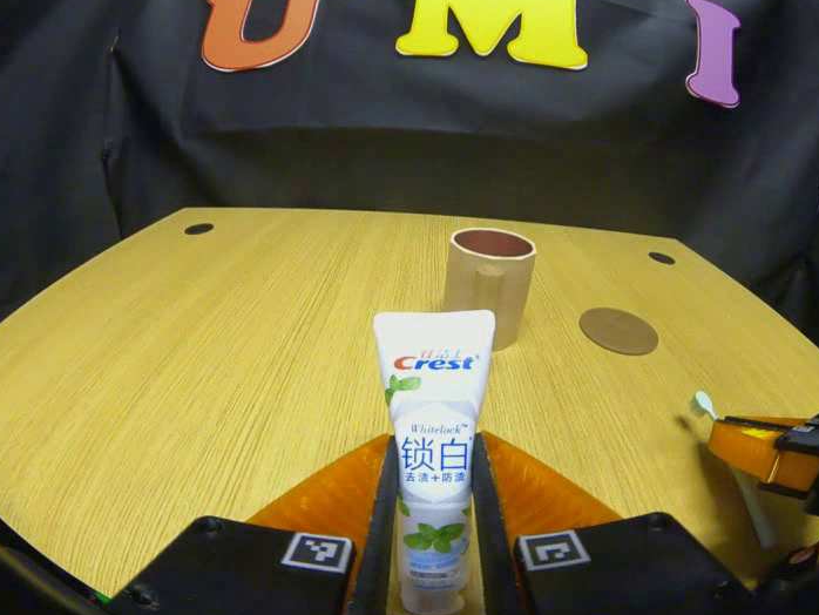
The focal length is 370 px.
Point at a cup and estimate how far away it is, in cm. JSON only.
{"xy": [474, 290], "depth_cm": 30.8}
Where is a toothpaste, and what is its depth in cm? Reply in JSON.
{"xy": [433, 343], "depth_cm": 13.8}
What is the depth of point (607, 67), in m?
0.543
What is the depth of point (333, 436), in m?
0.237
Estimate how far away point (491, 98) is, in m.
0.582
